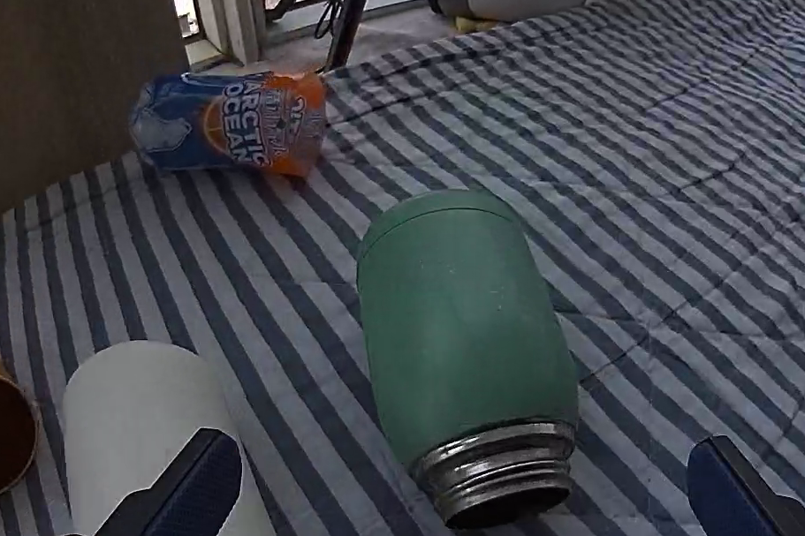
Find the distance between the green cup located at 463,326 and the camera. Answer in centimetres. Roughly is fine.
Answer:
about 19 cm
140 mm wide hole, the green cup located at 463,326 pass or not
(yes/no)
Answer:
yes
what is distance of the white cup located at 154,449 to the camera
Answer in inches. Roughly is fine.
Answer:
about 6 in
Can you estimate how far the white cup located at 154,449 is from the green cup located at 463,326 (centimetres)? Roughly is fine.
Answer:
about 11 cm
